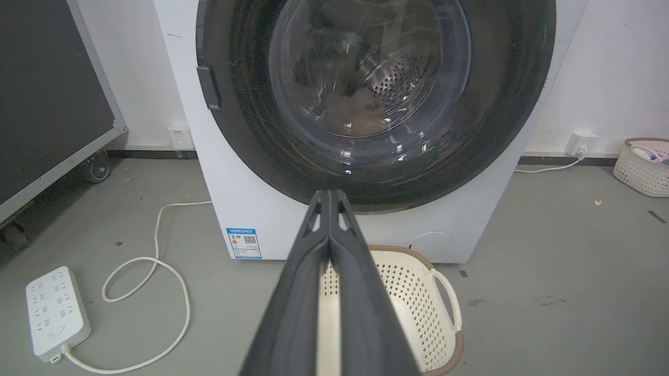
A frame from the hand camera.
[INFO] the point at (182, 221) depth from viewpoint: 81 cm
[INFO] the point at (201, 89) camera depth: 40 cm
[INFO] camera depth of the point at (263, 94): 41 cm
[INFO] which farther the point at (413, 213) vs the point at (159, 72): The point at (159, 72)
[INFO] measured depth of the point at (157, 203): 89 cm
[INFO] sensor-to-point at (569, 230) distance: 79 cm
